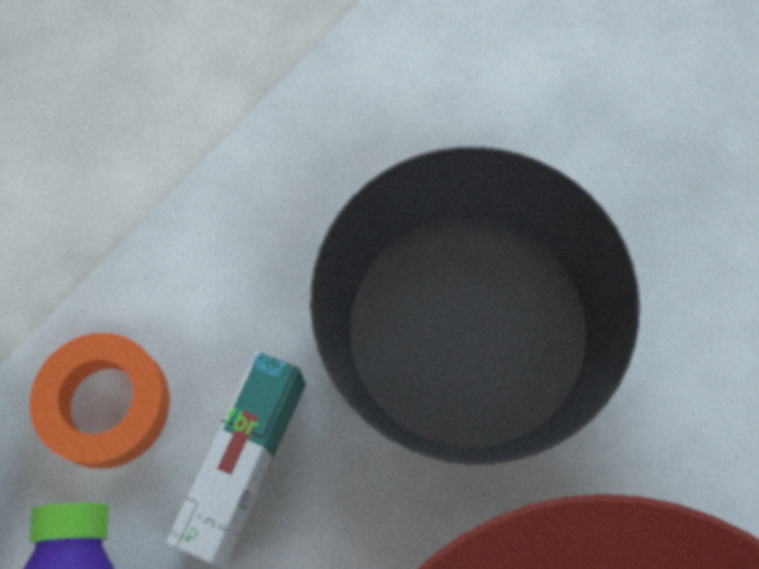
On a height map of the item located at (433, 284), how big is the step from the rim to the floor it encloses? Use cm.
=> 5
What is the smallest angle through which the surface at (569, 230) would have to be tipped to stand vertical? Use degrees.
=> 17
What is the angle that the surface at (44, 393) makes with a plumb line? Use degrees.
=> 90
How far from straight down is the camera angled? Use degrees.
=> 17
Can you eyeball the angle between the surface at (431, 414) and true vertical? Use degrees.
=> 90
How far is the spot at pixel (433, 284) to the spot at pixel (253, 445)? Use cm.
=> 11
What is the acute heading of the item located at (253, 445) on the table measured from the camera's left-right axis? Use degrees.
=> 67
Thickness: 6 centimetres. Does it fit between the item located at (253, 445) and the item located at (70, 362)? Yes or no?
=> no
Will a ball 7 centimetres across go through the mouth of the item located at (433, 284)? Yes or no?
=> yes
